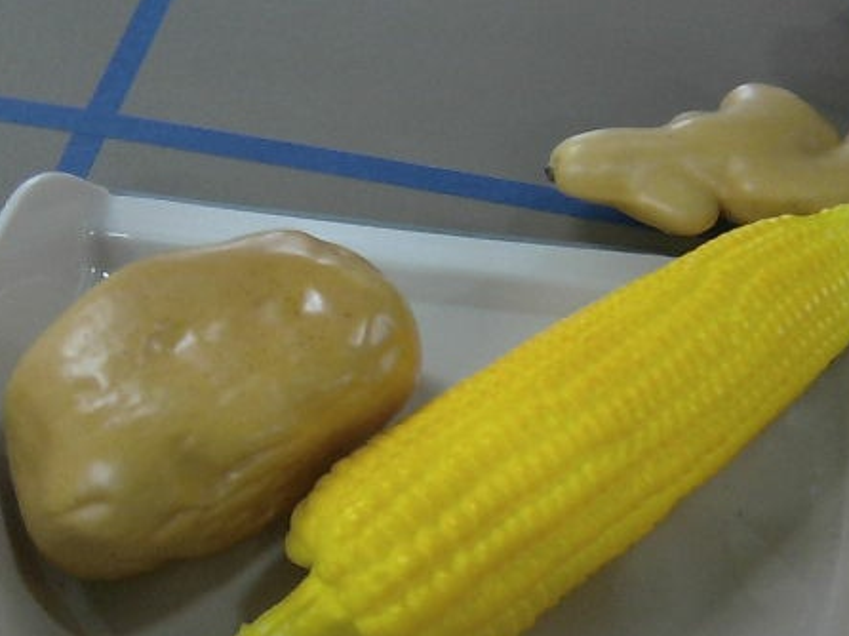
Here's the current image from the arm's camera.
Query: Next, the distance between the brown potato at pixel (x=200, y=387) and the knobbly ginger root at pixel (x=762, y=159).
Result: Close to 6.9 inches.
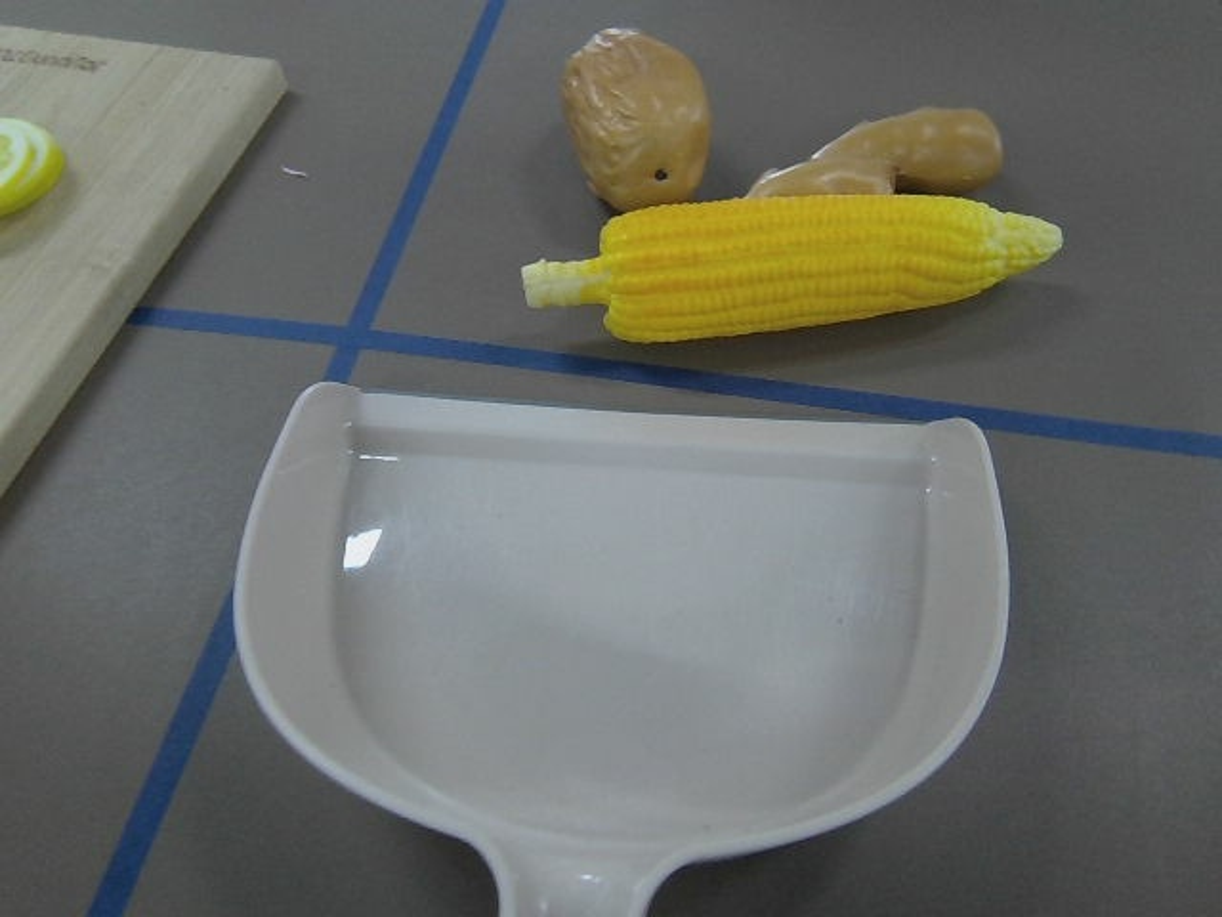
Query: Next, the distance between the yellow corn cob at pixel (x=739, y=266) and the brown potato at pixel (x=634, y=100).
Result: Close to 3.6 inches.
